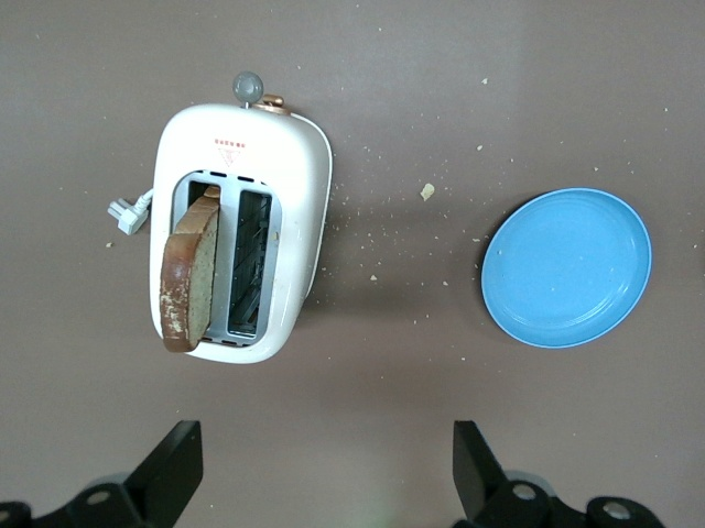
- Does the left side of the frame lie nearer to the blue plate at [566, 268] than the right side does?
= no
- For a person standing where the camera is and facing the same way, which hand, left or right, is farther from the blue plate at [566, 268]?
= left
